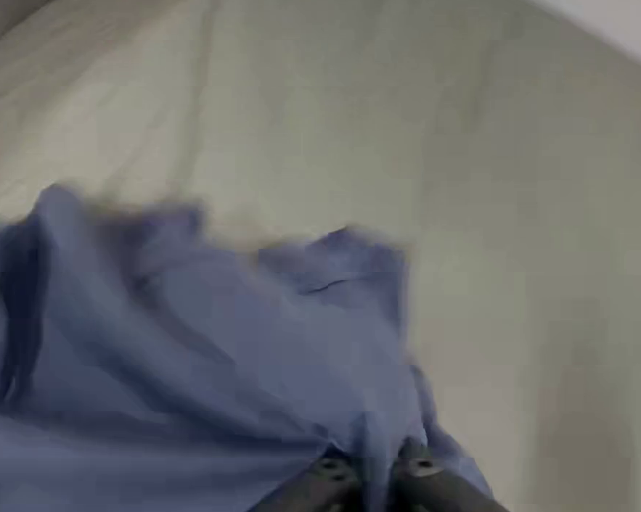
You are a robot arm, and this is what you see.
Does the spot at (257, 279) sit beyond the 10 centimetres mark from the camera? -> Yes.
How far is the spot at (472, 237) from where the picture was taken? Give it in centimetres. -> 30.6
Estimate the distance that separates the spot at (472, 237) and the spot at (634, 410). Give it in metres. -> 0.195
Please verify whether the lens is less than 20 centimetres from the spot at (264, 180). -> No.
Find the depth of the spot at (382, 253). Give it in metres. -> 0.277
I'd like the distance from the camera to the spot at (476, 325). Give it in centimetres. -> 26.5
